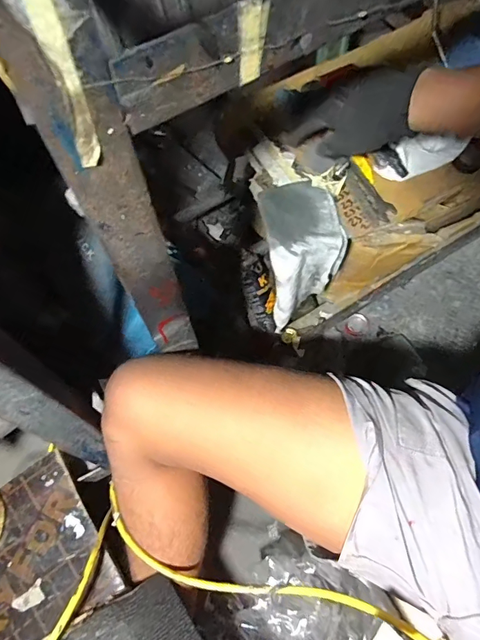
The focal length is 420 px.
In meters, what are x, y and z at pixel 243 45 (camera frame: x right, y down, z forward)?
(0.002, -0.163, 0.274)

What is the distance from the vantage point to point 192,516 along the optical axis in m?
0.509

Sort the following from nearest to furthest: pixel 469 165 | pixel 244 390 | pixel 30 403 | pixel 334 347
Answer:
1. pixel 30 403
2. pixel 244 390
3. pixel 469 165
4. pixel 334 347

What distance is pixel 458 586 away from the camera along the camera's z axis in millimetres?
365

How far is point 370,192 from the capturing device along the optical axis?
58.4cm

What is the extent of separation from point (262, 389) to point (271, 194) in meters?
0.271

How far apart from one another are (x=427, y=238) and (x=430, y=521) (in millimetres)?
382

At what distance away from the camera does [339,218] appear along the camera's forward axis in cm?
57.2

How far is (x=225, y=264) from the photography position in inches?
36.18

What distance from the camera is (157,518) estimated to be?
0.488 metres

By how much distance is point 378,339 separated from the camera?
0.855 metres

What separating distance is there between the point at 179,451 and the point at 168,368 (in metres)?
0.093

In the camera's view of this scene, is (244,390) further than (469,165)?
No

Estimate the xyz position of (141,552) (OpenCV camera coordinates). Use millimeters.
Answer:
(-123, 290, 500)

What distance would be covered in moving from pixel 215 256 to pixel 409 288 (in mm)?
414

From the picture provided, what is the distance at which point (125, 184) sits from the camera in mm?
299

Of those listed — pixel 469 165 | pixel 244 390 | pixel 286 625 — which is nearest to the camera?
pixel 244 390

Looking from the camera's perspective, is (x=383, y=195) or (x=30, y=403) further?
(x=383, y=195)

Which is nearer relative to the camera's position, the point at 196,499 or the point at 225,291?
the point at 196,499

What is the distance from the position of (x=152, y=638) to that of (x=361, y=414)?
0.366 meters

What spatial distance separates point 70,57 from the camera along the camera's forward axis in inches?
8.88

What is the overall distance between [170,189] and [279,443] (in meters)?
0.758

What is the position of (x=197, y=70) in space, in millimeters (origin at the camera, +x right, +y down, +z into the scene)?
(-26, -146, 269)
